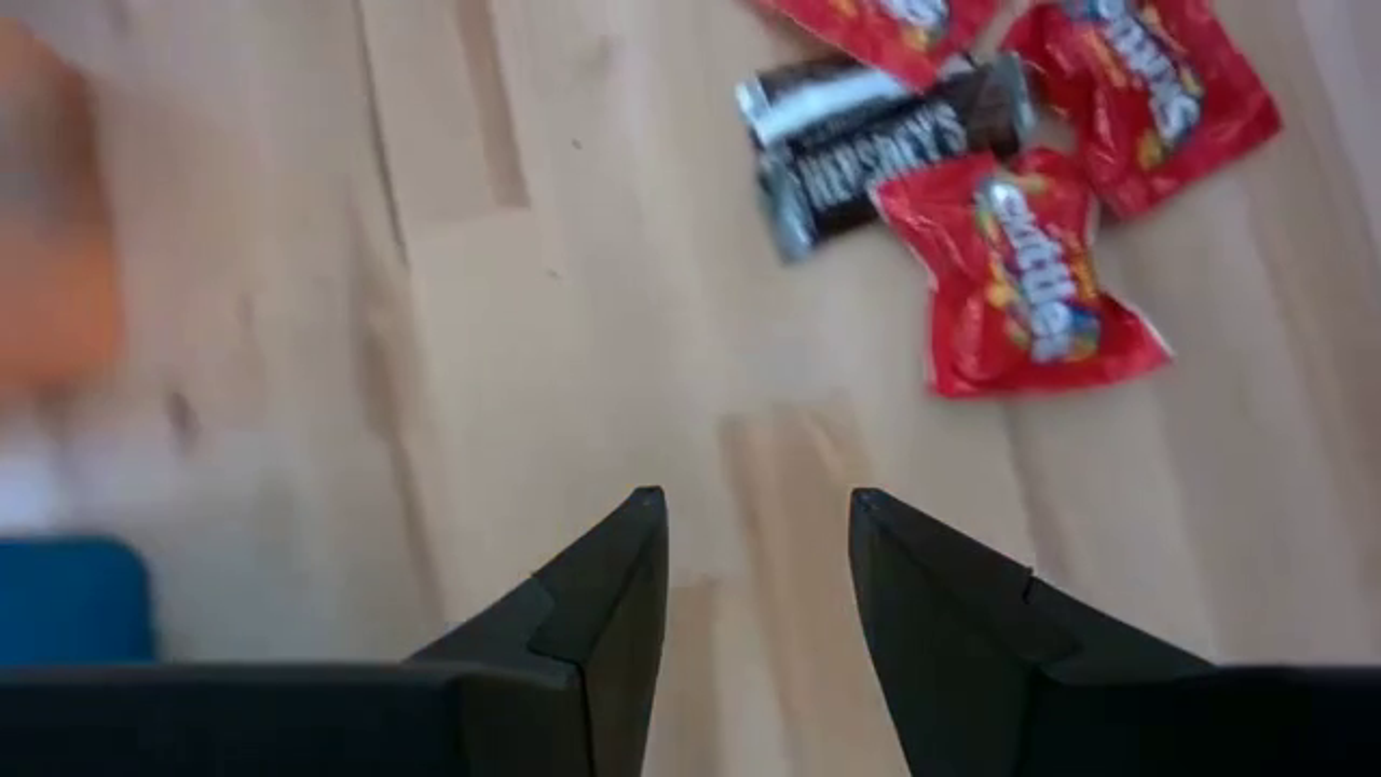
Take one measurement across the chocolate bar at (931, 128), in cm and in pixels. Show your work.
True size ≈ 8.6 cm
Edge pixels: (766, 210), (1026, 83)
Size in pixels = √((1026 - 766)² + (210 - 83)²) = 289 px
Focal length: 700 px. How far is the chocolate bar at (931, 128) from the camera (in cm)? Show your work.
Depth = focal length × true size / size in pixels = 700 × 8.6 / 289 = 20.8 cm
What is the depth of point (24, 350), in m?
0.20
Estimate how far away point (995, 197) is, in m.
0.20
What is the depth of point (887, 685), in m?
0.09
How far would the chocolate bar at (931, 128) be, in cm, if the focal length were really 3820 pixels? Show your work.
Depth = focal length × true size / size in pixels = 3820 × 8.6 / 289 = 113.7 cm
